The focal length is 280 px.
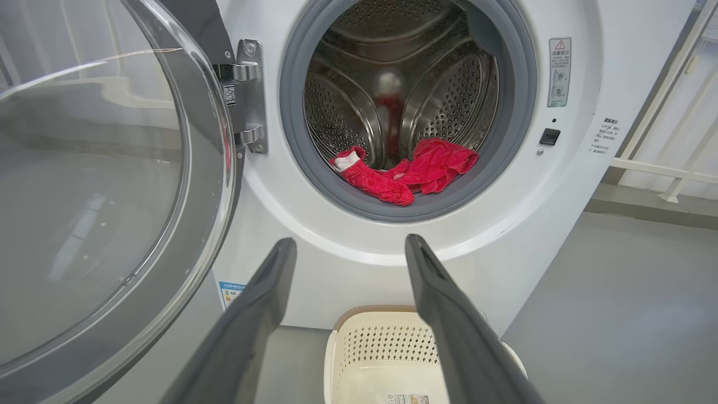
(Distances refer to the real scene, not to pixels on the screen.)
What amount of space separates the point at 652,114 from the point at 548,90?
1.24 meters

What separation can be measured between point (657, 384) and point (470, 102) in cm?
71.4

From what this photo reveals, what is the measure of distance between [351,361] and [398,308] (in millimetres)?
128

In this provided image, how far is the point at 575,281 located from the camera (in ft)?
2.60

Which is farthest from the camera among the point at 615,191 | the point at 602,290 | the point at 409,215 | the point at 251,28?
the point at 615,191

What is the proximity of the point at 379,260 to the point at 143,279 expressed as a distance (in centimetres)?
31.5

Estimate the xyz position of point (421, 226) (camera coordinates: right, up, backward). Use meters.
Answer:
(0.102, -0.047, -0.437)

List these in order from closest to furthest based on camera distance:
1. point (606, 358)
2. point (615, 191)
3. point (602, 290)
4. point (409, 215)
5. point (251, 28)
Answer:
point (251, 28) → point (409, 215) → point (606, 358) → point (602, 290) → point (615, 191)

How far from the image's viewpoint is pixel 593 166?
358mm

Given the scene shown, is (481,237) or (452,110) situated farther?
(452,110)

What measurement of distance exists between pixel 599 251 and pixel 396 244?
946mm

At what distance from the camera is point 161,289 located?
0.717 ft

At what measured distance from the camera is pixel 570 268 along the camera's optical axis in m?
0.84

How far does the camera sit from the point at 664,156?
1074 mm

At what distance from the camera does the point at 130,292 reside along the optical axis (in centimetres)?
22.5

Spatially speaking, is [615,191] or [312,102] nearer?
[312,102]

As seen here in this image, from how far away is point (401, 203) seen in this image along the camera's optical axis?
438 millimetres

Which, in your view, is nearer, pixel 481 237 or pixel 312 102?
pixel 481 237

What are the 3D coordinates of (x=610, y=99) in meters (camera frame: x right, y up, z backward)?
(0.303, 0.117, -0.315)

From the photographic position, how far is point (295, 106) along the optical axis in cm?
34.4

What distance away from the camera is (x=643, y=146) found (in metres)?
1.13

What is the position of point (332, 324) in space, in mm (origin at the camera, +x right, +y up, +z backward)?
(-48, -247, -534)

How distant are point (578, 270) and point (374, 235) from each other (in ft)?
2.60
